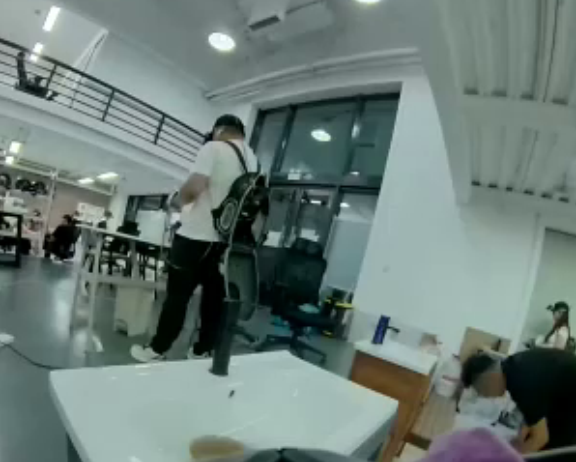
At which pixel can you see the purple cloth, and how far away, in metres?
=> x=491, y=453, 0.13 meters
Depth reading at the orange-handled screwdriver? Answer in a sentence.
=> I can't find the orange-handled screwdriver in this picture.
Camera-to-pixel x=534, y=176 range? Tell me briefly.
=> Approximately 2.73 meters.
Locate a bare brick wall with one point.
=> I can't spot any bare brick wall.
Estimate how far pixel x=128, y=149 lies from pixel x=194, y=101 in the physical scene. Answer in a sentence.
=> I'd say 1.86 meters.
